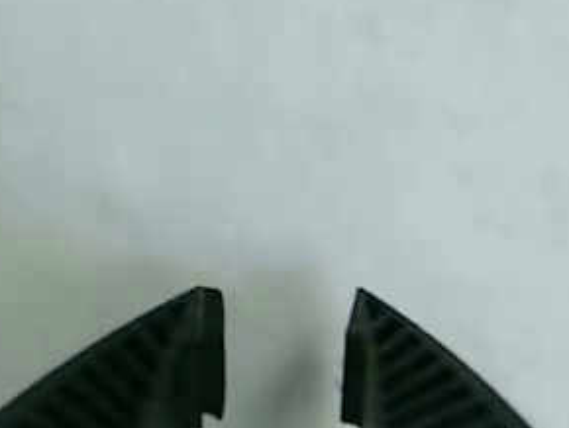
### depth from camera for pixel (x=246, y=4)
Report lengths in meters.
That's 0.136 meters.

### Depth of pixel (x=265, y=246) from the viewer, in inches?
Roughly 5.3 inches.

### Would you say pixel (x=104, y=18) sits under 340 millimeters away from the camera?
yes

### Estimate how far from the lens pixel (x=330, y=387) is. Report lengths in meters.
0.134 meters or so.

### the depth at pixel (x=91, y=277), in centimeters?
Approximately 13.6 centimeters.

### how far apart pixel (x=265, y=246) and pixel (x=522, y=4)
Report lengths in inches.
It's about 2.1 inches.

